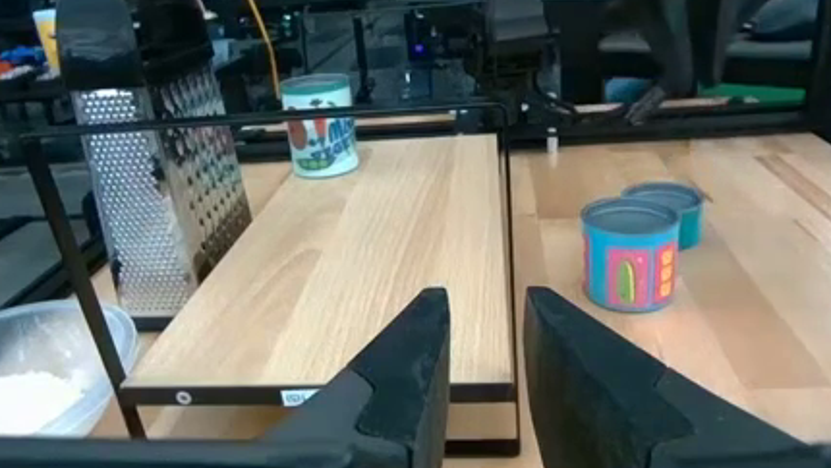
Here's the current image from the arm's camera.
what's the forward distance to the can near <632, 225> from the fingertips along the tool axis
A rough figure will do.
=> 31 cm
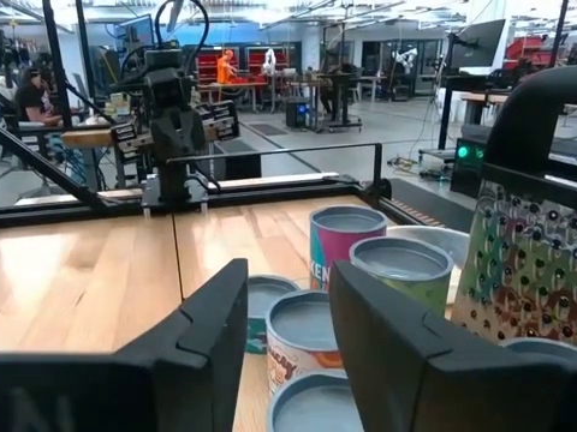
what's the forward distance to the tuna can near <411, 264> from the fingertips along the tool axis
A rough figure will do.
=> 13 cm
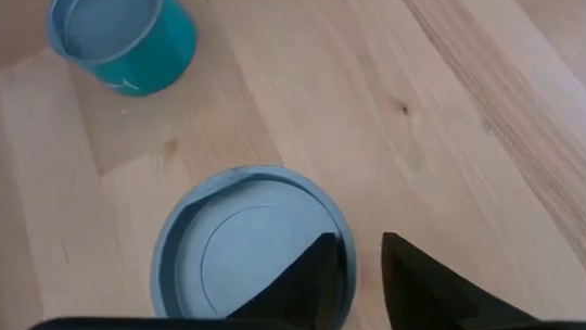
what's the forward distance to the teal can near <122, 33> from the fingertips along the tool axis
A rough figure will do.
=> 9 cm
